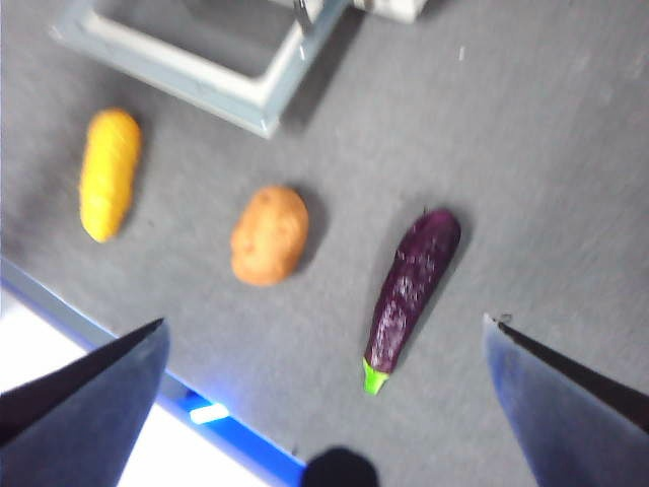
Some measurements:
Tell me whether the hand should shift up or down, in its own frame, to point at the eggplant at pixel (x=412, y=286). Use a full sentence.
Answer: In the gripper frame, the vertical direction toward the eggplant at pixel (x=412, y=286) is down.
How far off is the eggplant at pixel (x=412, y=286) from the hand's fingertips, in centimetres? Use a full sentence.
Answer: The Euclidean distance from the gripper fingertips to the eggplant at pixel (x=412, y=286) is 24.9 cm.
